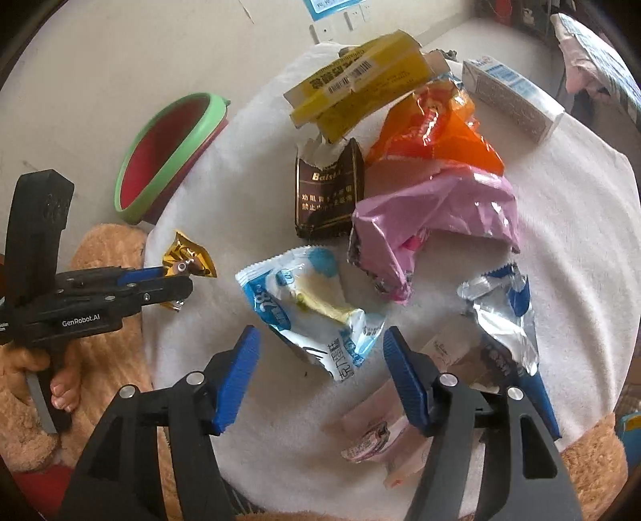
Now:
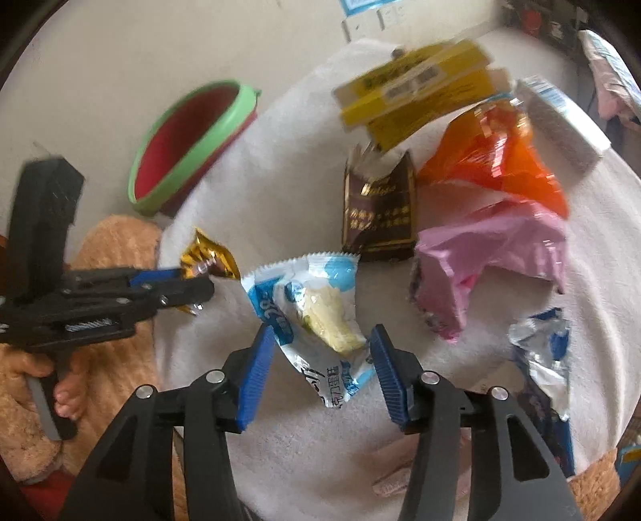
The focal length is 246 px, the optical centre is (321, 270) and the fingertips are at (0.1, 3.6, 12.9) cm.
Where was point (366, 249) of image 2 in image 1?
[317, 227]
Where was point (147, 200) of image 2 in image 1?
[132, 209]
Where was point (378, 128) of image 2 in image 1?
[326, 122]
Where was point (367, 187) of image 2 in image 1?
[317, 174]
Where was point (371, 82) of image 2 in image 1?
[319, 81]
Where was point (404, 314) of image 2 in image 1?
[362, 283]
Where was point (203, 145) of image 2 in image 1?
[179, 154]
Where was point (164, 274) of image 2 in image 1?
[148, 273]
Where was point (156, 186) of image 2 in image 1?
[140, 195]
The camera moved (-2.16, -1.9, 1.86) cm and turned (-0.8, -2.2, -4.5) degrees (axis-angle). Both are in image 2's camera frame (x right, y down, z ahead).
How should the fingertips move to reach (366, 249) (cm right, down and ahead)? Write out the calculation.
In image 1: (317, 227)
Lens distortion: small
Corrected for the turn = (317, 227) rotated by (0.8, 2.2, 4.5) degrees = (330, 224)
Parallax in x = 330 - 366 = -36 px
Pixels from centre = 330 - 321 = 9 px
Depth = (focal length * move right - pixels from centre * move ahead) / parallax = (246 * (-2.16) - 9 * 1.86) / (-36) = (-531.36 - 16.74) / (-36) = -548.1 / (-36) = 15.2 cm
Right of the camera = (x - centre x) * depth / focal length = (366 - 321) * 15.2 / 246 = 2.8 cm
Down from the camera = (y - centre y) * depth / focal length = (249 - 270) * 15.2 / 246 = -1.3 cm
Offset = (right, down, depth) - fingertips = (2.8, -1.3, 15.2) - (0.1, 3.6, 12.9) = (2.7, -4.9, 2.3) cm
Between the fingers? no
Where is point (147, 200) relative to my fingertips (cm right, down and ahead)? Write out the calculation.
In image 1: (132, 209)
Lens distortion: too large to triangulate
Depth ~ 22.6 cm
Right of the camera ~ -20.3 cm
Down from the camera ~ -8.1 cm
Offset = (right, down, depth) - fingertips = (-20.3, -8.1, 22.6) - (0.1, 3.6, 12.9) = (-20.4, -11.7, 9.7) cm
Between the fingers? no
